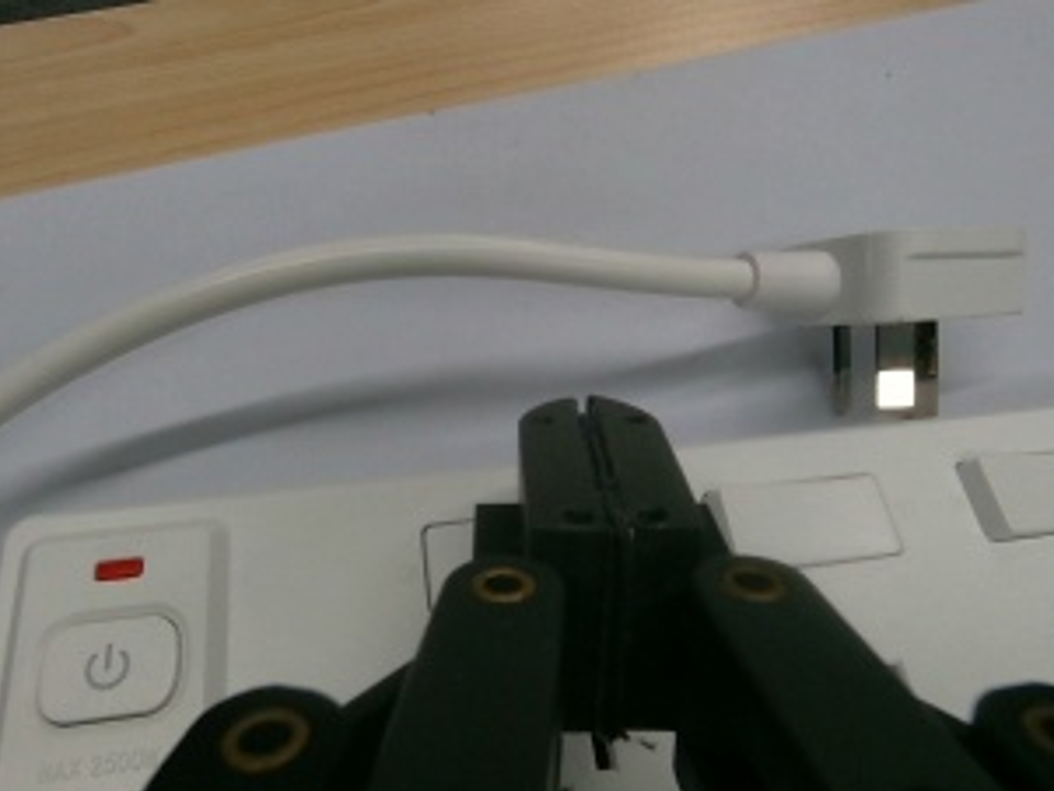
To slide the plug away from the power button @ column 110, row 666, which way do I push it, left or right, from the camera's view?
Right.
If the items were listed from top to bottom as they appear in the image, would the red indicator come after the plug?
Yes.
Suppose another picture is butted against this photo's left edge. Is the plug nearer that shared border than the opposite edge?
No.
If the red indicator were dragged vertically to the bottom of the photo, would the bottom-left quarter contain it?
Yes.
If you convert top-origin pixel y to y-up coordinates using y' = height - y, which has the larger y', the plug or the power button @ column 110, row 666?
The plug.
